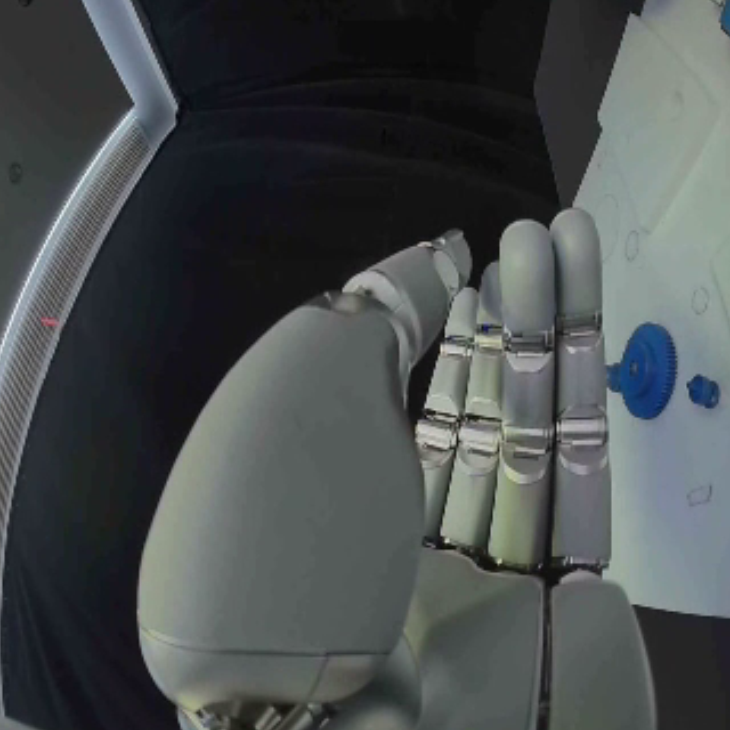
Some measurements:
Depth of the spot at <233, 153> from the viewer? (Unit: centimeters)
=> 98.8 centimeters
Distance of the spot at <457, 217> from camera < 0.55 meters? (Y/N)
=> N
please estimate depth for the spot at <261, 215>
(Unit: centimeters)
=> 83.0 centimeters
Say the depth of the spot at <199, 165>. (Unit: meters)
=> 1.032 meters
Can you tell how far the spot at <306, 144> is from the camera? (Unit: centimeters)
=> 89.2 centimeters
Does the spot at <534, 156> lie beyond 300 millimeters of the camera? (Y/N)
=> Y
